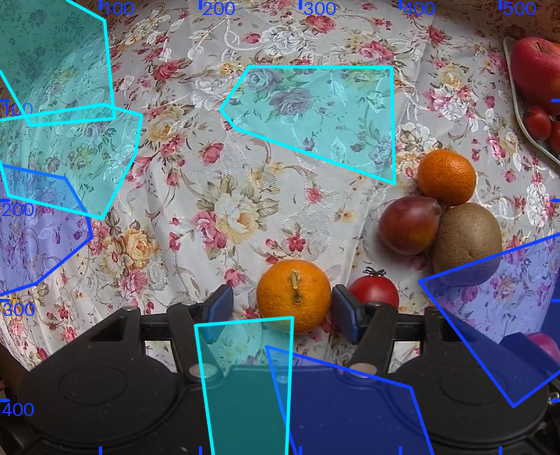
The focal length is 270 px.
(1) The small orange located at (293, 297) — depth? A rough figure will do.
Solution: 13 cm
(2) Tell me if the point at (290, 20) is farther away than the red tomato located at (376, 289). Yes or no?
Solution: yes
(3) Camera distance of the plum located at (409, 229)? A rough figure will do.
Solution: 14 cm
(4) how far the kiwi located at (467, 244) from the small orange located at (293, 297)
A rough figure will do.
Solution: 10 cm
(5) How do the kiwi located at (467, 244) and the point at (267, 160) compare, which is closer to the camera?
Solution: the kiwi located at (467, 244)
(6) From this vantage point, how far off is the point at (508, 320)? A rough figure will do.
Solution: 16 cm
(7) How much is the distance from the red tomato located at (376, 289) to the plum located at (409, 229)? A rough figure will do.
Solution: 4 cm
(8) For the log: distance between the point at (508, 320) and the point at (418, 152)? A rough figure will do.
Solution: 16 cm
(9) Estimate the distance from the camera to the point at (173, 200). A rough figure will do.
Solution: 17 cm
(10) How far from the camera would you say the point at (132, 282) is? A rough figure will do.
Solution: 17 cm
